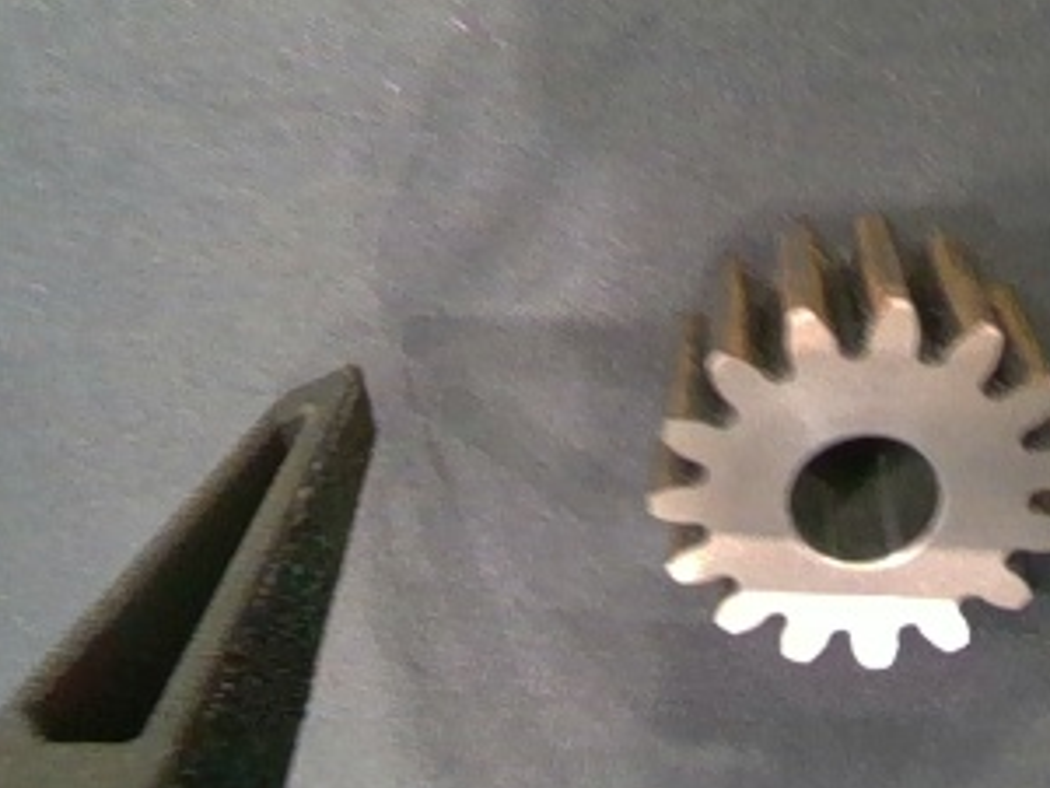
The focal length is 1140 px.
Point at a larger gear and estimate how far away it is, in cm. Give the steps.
Pixel: (876, 457)
Endpoints: (838, 632), (912, 258)
Span in the image = √((912 − 838)² + (632 − 258)²) = 381 px
True span ≈ 4.1 cm
Depth = focal length × true span / span in the image = 1140 × 4.1 / 381 = 12.3 cm
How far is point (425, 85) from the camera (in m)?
0.12
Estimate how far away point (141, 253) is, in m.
0.13
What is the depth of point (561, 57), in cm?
11.6
